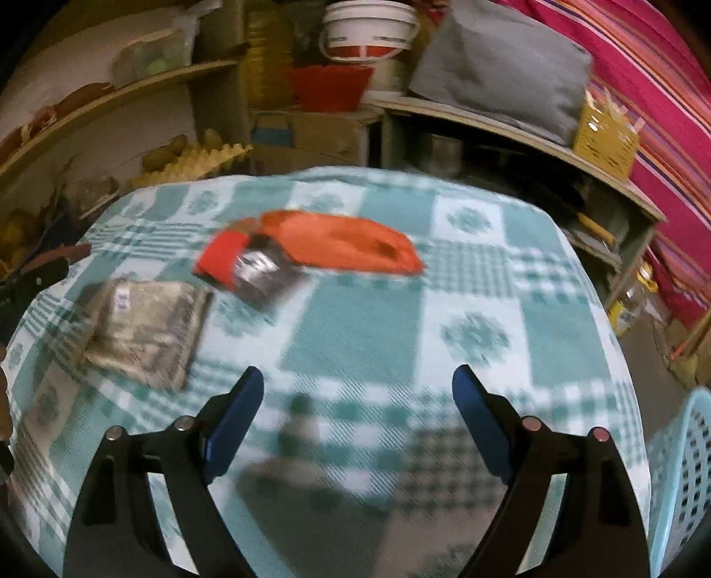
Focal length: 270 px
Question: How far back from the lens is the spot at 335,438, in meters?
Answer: About 0.127 m.

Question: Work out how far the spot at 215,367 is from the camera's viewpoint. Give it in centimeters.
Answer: 15.2 cm or so.

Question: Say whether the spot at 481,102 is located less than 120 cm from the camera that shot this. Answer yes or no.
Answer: yes

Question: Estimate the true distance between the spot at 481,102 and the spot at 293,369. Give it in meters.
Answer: 0.742 m or so.

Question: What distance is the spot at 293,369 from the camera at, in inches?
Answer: That's 6.1 in.

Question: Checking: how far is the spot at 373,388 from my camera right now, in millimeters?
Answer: Estimated at 147 mm.

